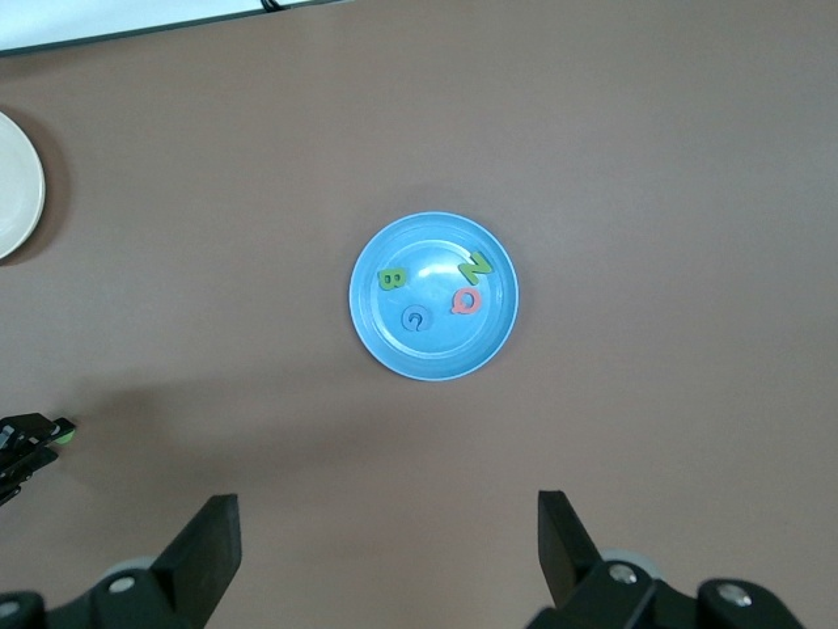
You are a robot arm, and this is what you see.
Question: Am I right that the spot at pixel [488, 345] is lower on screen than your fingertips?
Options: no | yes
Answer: no

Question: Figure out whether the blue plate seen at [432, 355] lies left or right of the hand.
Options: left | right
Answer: right

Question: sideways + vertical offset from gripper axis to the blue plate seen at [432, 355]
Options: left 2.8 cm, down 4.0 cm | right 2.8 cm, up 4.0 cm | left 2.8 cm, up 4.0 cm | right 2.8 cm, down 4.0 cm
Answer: right 2.8 cm, down 4.0 cm

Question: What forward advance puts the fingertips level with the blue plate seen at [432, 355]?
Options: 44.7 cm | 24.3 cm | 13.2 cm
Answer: 44.7 cm

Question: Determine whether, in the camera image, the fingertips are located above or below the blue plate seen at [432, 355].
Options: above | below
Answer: below

